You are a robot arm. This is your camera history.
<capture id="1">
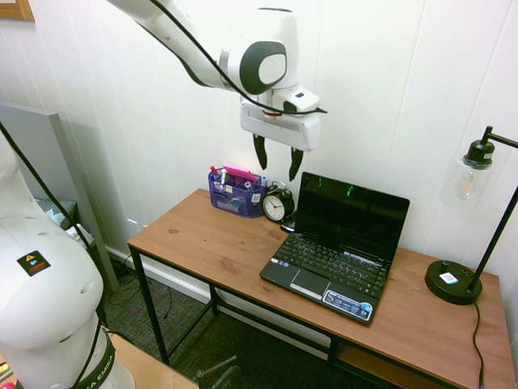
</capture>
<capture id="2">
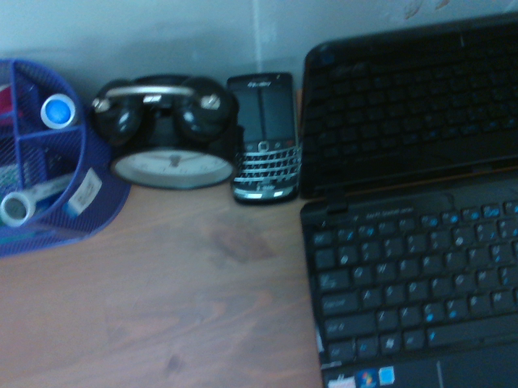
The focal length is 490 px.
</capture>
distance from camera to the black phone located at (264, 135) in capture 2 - 0.404 metres
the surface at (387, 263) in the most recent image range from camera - 0.377 metres
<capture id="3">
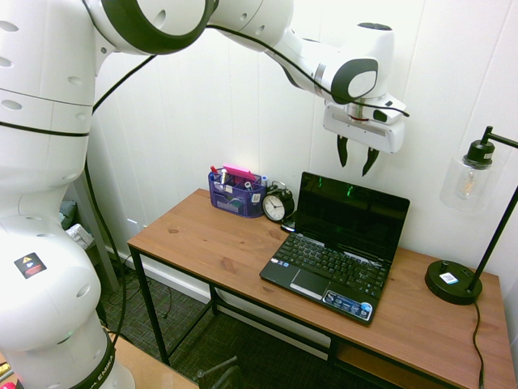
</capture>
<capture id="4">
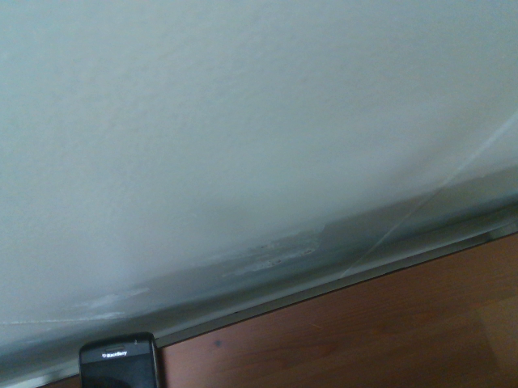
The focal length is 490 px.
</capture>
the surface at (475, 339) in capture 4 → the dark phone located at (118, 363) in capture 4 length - 0.265 metres
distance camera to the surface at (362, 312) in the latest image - 0.377 metres
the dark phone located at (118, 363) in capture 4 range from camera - 0.365 metres
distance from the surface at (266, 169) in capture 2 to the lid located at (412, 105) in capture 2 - 0.130 metres
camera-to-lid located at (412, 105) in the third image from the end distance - 0.404 metres
